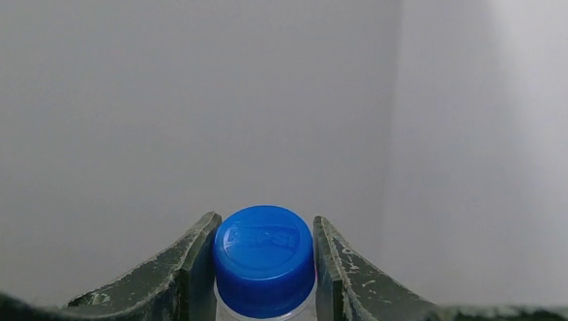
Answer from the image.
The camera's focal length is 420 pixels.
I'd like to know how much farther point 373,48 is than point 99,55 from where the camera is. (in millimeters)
It's 305 millimetres farther away.

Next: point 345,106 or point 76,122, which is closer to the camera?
The closer one is point 76,122.

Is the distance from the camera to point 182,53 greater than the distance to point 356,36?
No.

